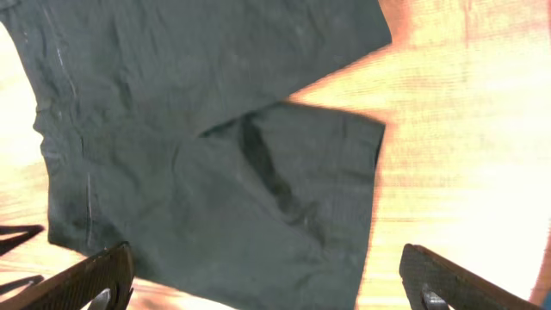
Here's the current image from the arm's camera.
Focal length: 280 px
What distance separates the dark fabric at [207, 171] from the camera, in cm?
roughly 37 centimetres
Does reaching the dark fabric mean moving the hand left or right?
left
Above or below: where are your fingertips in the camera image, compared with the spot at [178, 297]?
above
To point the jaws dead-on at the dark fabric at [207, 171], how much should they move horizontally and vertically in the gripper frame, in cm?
left by 9 centimetres; down by 10 centimetres
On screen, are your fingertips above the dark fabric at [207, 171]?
no
